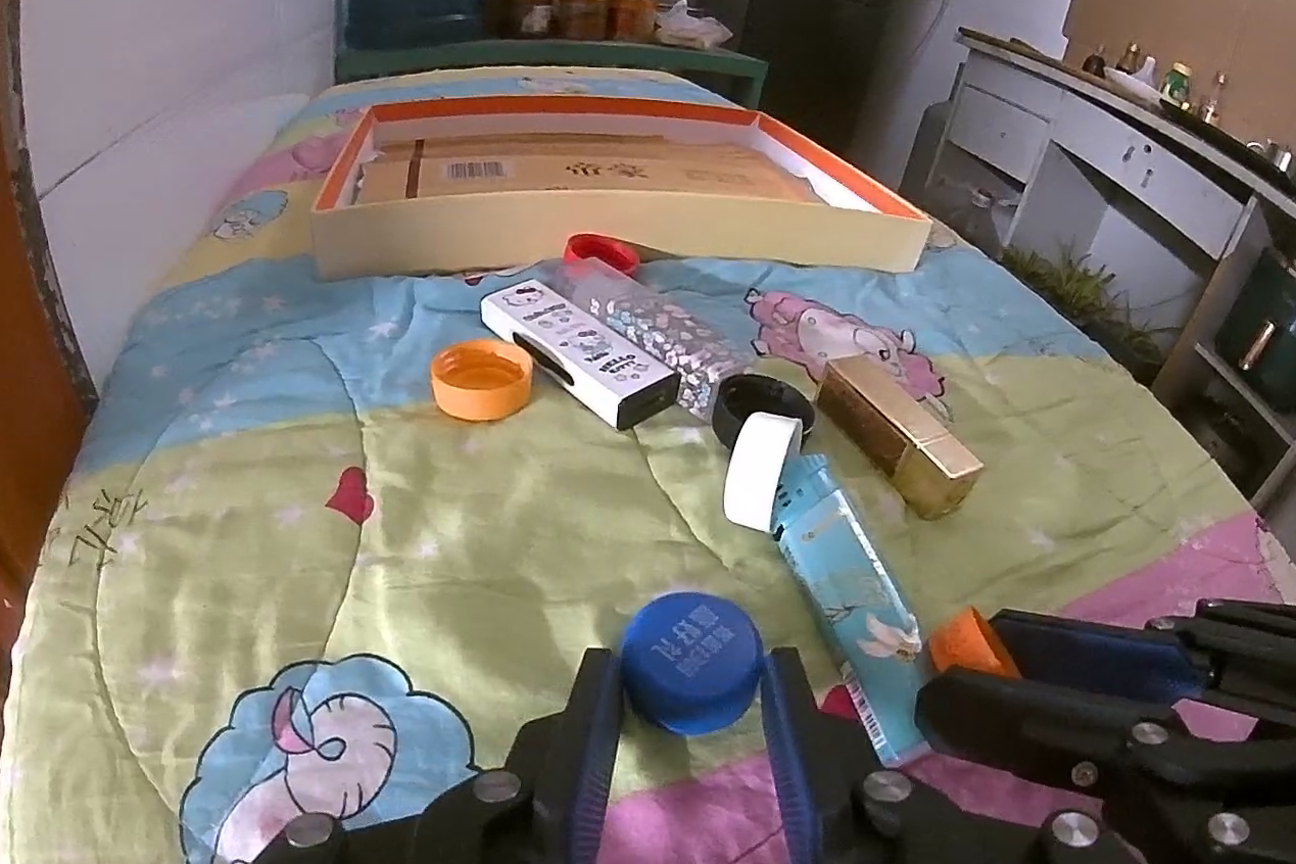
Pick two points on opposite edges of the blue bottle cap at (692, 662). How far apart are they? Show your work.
True span ≈ 3.0 cm
Edges: (692, 592), (692, 734)
Span in pixels = 734 − 592 = 142 px
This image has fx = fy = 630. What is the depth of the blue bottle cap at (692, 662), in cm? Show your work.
Depth = focal length × true span / span in pixels = 630 × 3.0 / 142 = 13.3 cm
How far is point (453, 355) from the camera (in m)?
0.177
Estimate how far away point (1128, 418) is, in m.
0.261
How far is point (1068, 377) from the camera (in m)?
0.274
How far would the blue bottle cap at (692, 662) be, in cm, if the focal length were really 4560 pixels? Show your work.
Depth = focal length × true span / span in pixels = 4560 × 3.0 / 142 = 96.3 cm
